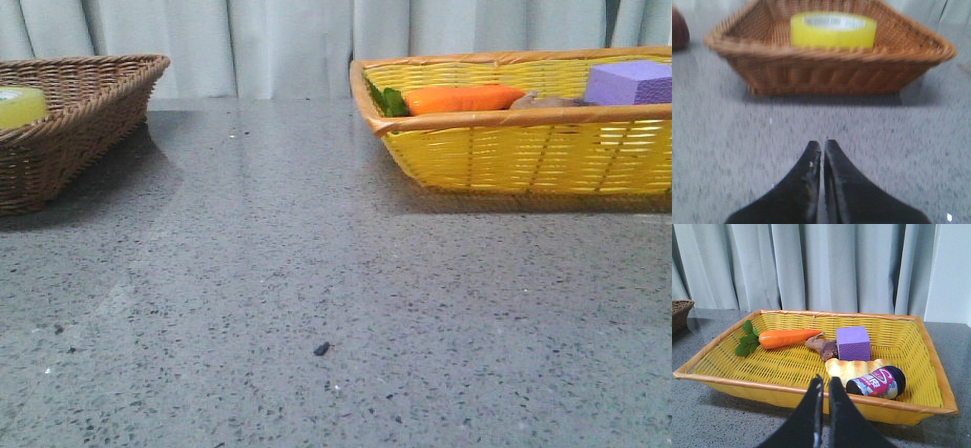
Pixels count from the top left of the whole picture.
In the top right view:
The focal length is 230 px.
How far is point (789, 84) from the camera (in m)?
0.24
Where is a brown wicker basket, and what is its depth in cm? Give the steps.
Pixel: (826, 70)
Edges: (709, 47), (955, 47)
Size in the image = 955 − 709 = 246 px
Real size ≈ 22.6 cm
Depth = focal length × real size ÷ size in the image = 230 × 22.6 ÷ 246 = 21.1 cm
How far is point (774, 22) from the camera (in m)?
0.46
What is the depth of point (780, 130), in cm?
20.7
